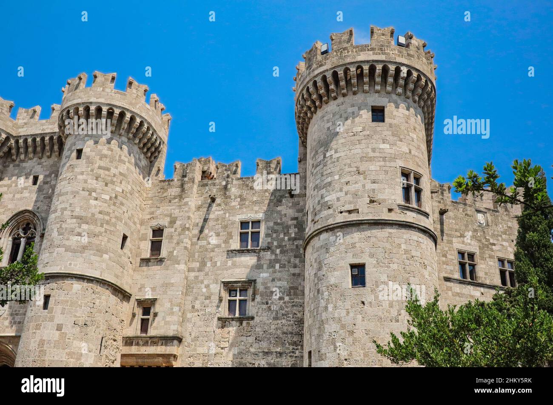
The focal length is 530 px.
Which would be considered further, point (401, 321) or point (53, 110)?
point (53, 110)

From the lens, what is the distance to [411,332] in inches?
491

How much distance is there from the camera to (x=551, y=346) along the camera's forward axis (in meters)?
11.5

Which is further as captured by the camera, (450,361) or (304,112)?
(304,112)

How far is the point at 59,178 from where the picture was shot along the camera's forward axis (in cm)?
2156

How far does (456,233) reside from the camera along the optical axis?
21.6 m

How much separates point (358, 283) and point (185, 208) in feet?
29.5

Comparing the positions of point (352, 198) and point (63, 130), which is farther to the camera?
point (63, 130)

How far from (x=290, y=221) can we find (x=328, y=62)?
6.24m

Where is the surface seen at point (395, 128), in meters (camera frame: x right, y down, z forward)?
(4.21, -2.60, 18.75)

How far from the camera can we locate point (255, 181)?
22359 mm

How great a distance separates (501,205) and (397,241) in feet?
28.5

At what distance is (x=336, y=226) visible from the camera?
17328 mm

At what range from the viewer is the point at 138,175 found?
22703mm

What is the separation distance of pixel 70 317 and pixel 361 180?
10.9 m

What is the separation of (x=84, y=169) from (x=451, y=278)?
15.0 m

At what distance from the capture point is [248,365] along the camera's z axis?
1886cm

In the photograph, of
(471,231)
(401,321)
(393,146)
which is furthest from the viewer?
(471,231)

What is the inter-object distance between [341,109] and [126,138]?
924cm

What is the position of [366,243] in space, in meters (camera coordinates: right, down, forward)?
(2.83, 1.29, 16.72)

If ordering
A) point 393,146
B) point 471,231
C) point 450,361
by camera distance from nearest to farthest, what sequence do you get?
point 450,361, point 393,146, point 471,231

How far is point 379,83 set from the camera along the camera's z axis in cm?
1916

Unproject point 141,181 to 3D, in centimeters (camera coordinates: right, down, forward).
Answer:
(-582, -93, 2297)
